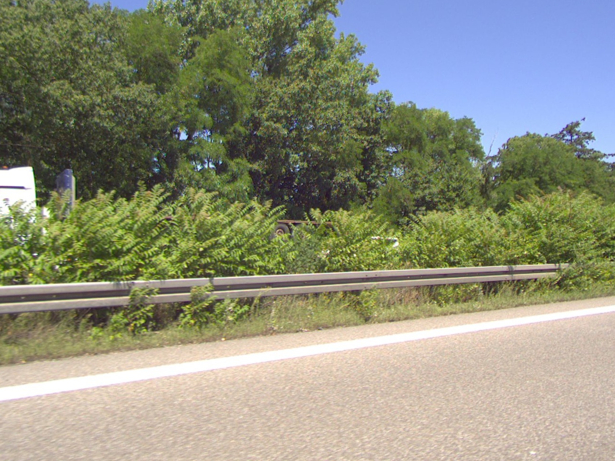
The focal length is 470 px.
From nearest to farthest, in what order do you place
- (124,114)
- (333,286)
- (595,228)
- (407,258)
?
(333,286)
(407,258)
(595,228)
(124,114)

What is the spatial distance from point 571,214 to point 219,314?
10.5m

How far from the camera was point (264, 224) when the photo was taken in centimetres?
748

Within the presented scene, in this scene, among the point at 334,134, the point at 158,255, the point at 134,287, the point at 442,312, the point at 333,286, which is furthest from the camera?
the point at 334,134

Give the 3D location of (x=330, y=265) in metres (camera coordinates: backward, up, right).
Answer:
(-8.23, -0.58, 0.39)

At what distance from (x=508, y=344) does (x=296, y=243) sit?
4.16 meters

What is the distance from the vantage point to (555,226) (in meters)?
12.4

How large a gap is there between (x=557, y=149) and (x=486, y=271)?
188 ft

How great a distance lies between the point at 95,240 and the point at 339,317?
372 cm

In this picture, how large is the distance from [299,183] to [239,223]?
1287 inches

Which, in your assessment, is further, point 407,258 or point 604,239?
point 604,239

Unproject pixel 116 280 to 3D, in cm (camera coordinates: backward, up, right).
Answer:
(-560, -60, -238)

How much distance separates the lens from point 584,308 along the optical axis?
9.48 m

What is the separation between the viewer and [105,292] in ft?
18.4

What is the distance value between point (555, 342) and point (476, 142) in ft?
183

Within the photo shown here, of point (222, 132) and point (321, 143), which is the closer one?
point (222, 132)

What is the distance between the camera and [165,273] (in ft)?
20.0

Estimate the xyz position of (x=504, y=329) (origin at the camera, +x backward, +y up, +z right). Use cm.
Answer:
(-725, -140, 287)

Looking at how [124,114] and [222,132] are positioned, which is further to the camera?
[222,132]

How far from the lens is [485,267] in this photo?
33.1 ft

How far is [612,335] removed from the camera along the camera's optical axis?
23.7 feet

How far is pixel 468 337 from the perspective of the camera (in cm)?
666

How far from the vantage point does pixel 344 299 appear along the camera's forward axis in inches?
311
